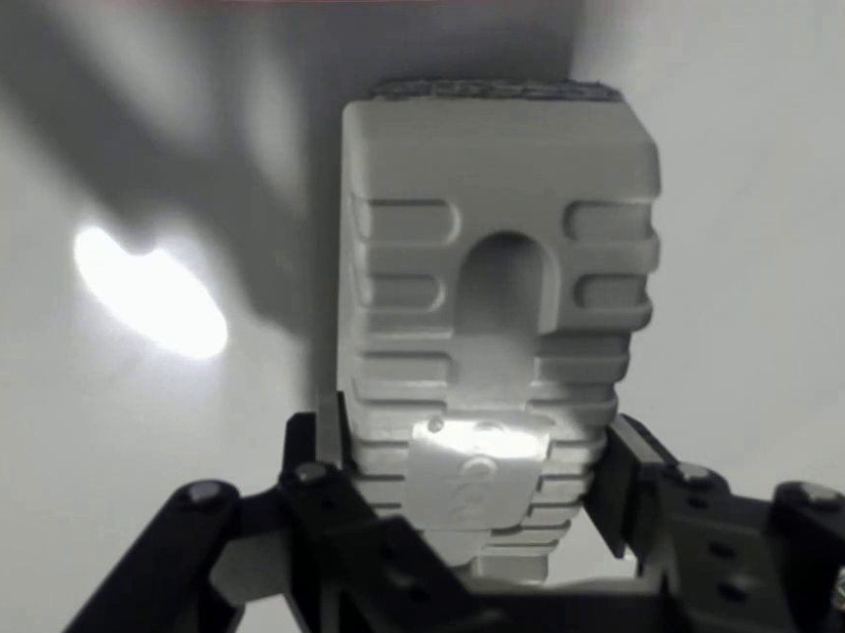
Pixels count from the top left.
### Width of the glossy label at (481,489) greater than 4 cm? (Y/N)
N

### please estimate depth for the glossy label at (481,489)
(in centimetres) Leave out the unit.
15.5

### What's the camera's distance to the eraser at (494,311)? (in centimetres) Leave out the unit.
13.6

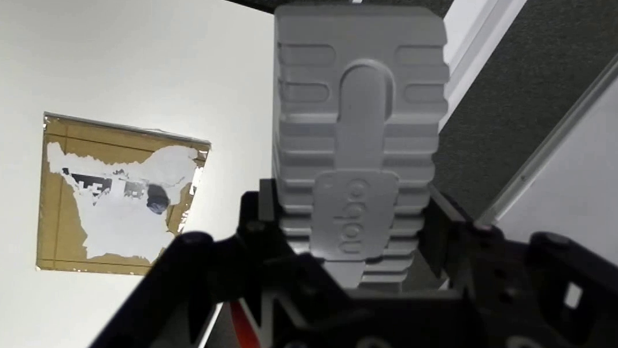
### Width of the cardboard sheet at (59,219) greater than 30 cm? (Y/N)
N

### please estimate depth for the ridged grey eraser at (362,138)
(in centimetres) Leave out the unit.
13.8

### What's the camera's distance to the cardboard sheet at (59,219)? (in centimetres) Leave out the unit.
58.6

